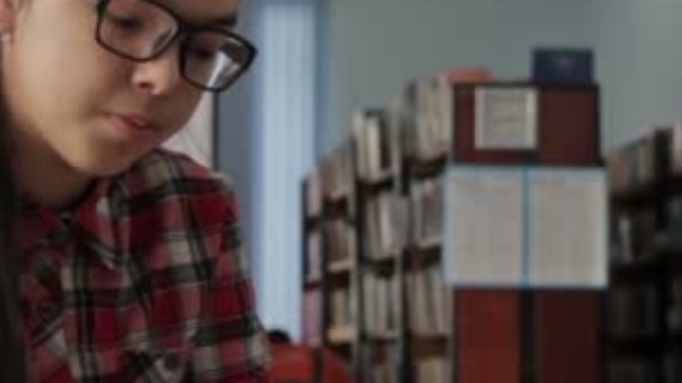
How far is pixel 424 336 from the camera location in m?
9.62

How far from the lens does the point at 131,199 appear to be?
153cm

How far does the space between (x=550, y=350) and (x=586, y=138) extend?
84cm

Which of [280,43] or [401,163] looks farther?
[280,43]

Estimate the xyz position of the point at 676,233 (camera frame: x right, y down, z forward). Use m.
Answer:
(1.72, 0.22, 10.39)

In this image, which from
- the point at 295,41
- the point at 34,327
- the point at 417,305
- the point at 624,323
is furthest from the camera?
the point at 295,41

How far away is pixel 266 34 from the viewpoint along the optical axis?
13.4 m

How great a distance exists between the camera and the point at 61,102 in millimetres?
1300

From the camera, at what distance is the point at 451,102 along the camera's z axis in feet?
25.5

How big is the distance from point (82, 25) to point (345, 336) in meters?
9.87

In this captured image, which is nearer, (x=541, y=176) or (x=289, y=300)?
(x=541, y=176)

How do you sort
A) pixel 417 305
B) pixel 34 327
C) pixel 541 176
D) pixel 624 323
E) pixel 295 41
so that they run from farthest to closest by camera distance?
pixel 295 41 → pixel 624 323 → pixel 417 305 → pixel 541 176 → pixel 34 327

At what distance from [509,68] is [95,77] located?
1215cm

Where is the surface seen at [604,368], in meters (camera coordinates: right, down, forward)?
(1.50, 1.01, 11.48)

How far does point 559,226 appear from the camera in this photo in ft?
24.7

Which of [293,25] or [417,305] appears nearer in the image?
[417,305]

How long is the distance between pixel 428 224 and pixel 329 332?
2933mm

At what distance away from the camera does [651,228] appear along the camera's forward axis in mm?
10893

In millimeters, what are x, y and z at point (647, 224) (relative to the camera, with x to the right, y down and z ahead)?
(1657, 178, 10972)

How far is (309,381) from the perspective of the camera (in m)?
7.32

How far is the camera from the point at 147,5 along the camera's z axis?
1260 millimetres

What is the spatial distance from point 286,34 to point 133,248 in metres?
11.9

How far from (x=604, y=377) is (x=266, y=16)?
3.54 meters
